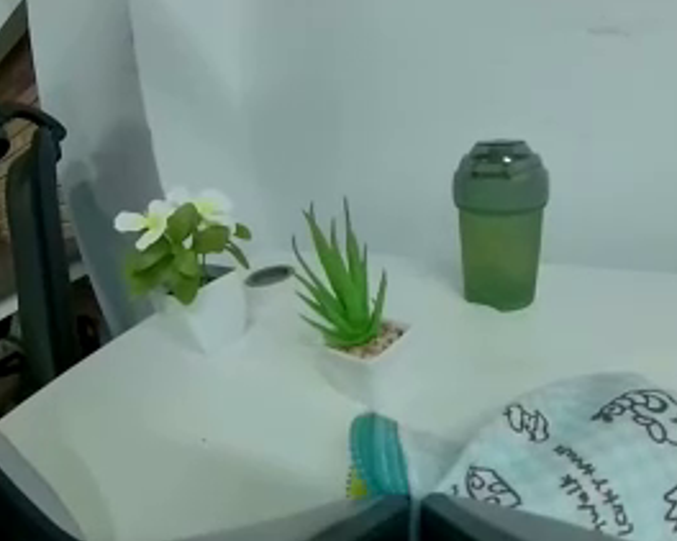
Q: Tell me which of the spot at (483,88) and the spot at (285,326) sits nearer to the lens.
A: the spot at (285,326)
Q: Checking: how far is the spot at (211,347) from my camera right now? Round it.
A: 0.35 m
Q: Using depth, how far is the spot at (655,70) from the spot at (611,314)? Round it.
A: 0.31 m
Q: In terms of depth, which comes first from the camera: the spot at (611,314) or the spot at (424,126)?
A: the spot at (611,314)
